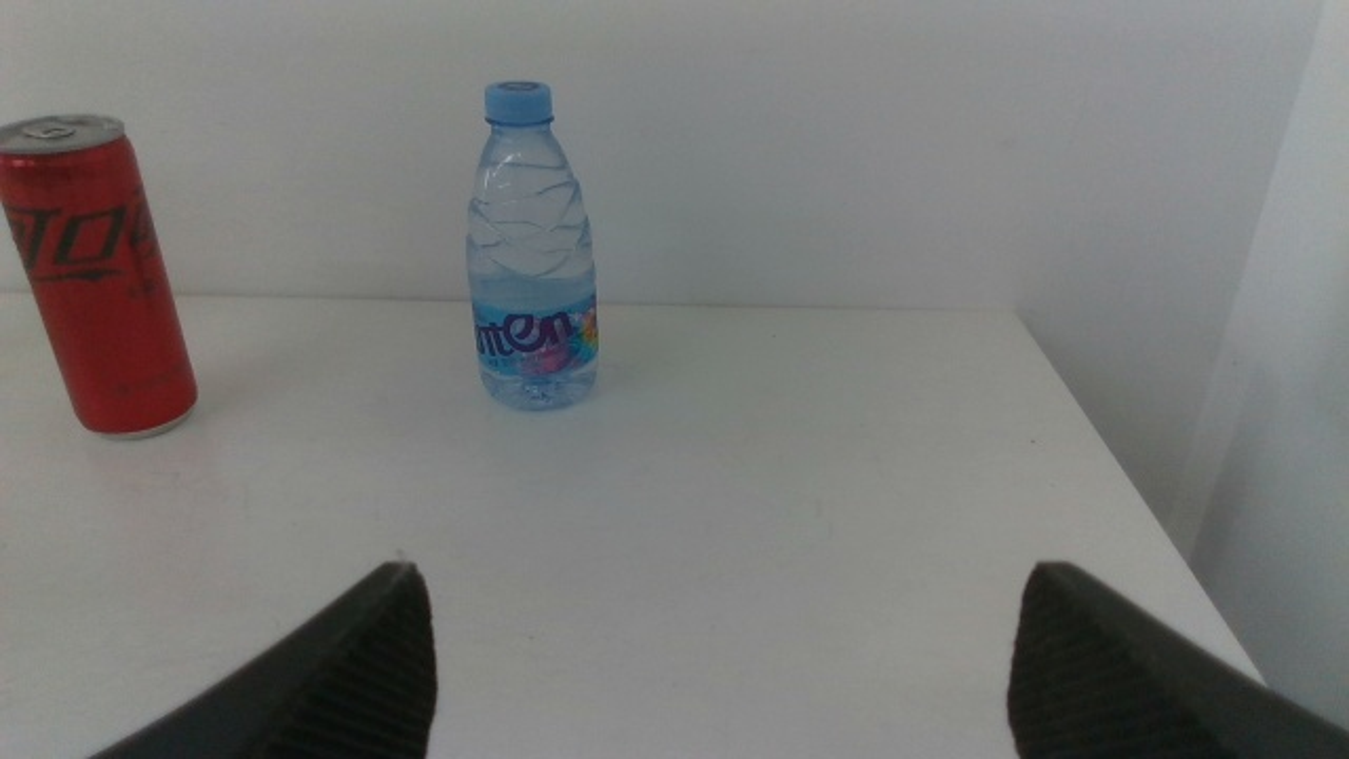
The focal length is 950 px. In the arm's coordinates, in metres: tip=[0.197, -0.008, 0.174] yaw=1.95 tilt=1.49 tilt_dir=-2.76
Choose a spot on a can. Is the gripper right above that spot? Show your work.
Can: pixel (98, 273)
Where the gripper would land: below the image
Gap right in the image ≈ -0.275 m
Gap up in the image ≈ 0.327 m
Image right, in the arm's axes = (cos(yaw), sin(yaw)) = (cos(1.95), sin(1.95)) = (-0.370, 0.929)
Image up, in the arm's axes = (-sin(yaw), cos(yaw)) = (-0.929, -0.370)
Move = gap right × image right + gap up × image up = -0.275 × (-0.370, 0.929) + 0.327 × (-0.929, -0.370) = (-0.202, -0.376) m
New position = tip + move = (0.197, -0.008) + (-0.202, -0.376) = (-0.005, -0.384) m
Length of the move = √((-0.202)² + (-0.376)²) = 0.427 m
Lined up (within 0.02 m)? 0.427 ≥ 0.02, so no
